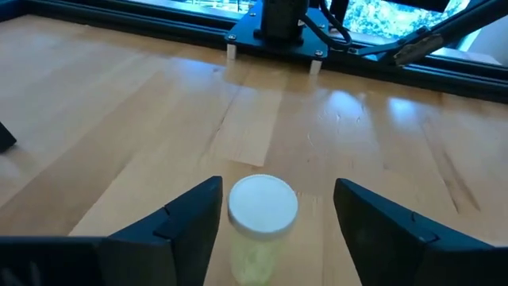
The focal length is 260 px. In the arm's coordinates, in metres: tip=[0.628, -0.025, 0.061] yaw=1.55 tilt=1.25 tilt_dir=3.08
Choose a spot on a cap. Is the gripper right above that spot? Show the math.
Cap: pixel (263, 202)
Going straight down, the gripper lands at: (280, 190)
Gap right in the image ≈ -0.008 m
Gap up in the image ≈ -0.012 m
Image right, in the arm's axes = (cos(yaw), sin(yaw)) = (cos(1.55), sin(1.55)) = (0.021, 1.000)
Image up, in the arm's axes = (-sin(yaw), cos(yaw)) = (-1.000, 0.021)
Move = gap right × image right + gap up × image up = -0.008 × (0.021, 1.000) + (-0.012) × (-1.000, 0.021) = (0.012, -0.008) m
Goal = tip + move = (0.628, -0.025) + (0.012, -0.008) = (0.640, -0.033) m
Distance to move = √(0.012² + (-0.008)²) = 0.014 m
Lined up (within 0.02 m)? 0.014 < 0.02, so yes
